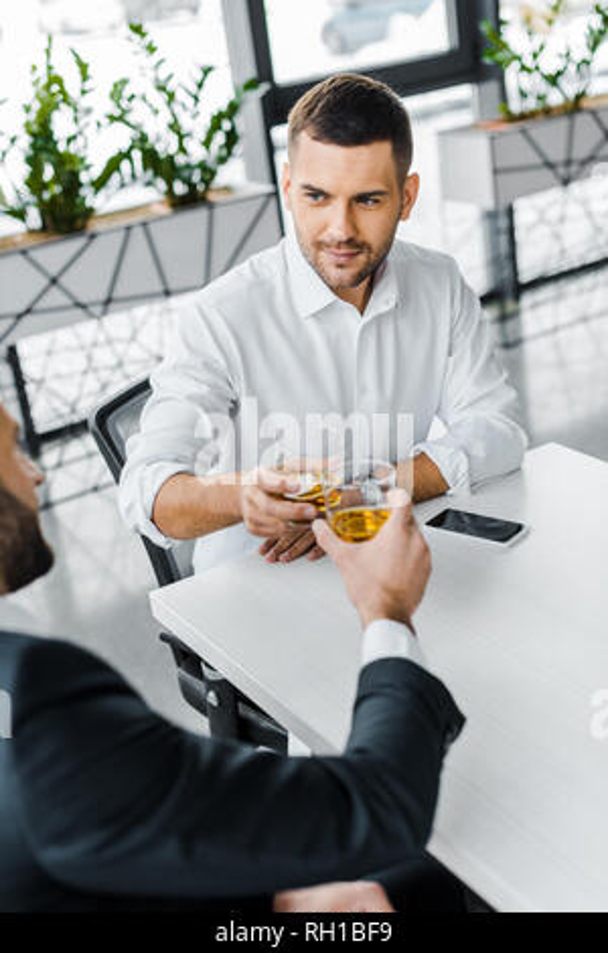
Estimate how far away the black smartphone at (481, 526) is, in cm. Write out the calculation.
Edges: (432, 517), (521, 535)
Physical size across the view ~ 12.8 cm
Size in pixels = sqrt((521 - 432)**2 + (535 - 517)**2) = 91 px
Focal length ~ 1060 px
Depth = focal length * physical size / size in pixels = 1060 * 12.8 / 91 = 149.1 cm
